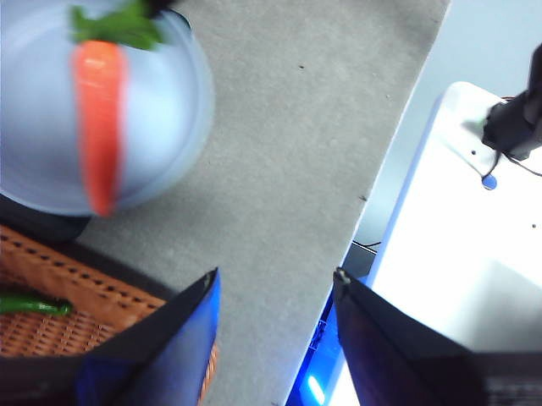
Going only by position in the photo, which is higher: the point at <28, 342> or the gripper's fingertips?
The gripper's fingertips
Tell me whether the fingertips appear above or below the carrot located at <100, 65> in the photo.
Below
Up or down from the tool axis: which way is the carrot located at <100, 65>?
Up
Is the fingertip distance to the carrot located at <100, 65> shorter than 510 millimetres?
Yep
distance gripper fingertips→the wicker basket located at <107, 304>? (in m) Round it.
About 0.22 metres
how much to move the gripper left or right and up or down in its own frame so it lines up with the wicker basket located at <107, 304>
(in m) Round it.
0.13 metres to the left, then 0.11 metres down
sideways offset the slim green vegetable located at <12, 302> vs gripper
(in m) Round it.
0.21 metres to the left
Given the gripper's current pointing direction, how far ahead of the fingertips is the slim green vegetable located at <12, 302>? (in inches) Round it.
About 6 inches
